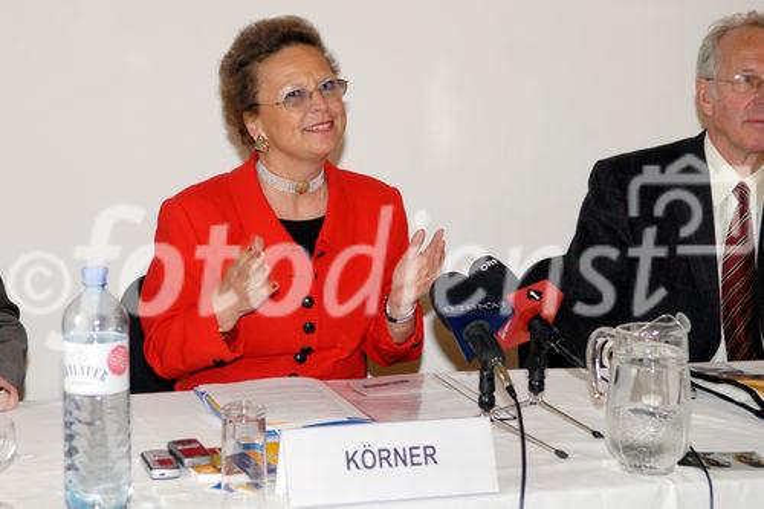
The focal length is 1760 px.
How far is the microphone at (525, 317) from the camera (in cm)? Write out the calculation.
Opposite edges: (472, 265), (584, 365)
Physical span parallel to the image plane ≈ 23.9 cm
Span in pixels = √((584 − 472)² + (365 − 265)²) = 150 px
Distance = focal length × physical span ÷ span in pixels = 1760 × 23.9 ÷ 150 = 280.4 cm
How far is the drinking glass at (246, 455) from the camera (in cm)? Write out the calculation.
Opposite edges: (242, 400), (244, 508)
Physical span parallel to the image plane ≈ 14.9 cm
Span in pixels = √((244 − 242)² + (508 − 400)²) = 108 px
Distance = focal length × physical span ÷ span in pixels = 1760 × 14.9 ÷ 108 = 242.8 cm
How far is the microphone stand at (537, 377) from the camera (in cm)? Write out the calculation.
Opposite edges: (536, 315), (602, 438)
Physical span parallel to the image plane ≈ 21.3 cm
Span in pixels = √((602 − 536)² + (438 − 315)²) = 140 px
Distance = focal length × physical span ÷ span in pixels = 1760 × 21.3 ÷ 140 = 267.8 cm
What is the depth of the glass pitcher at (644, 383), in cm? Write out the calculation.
Opposite edges: (638, 322), (638, 473)
Physical span parallel to the image plane ≈ 21.3 cm
Span in pixels = 473 − 322 = 151 px
Distance = focal length × physical span ÷ span in pixels = 1760 × 21.3 ÷ 151 = 248.3 cm
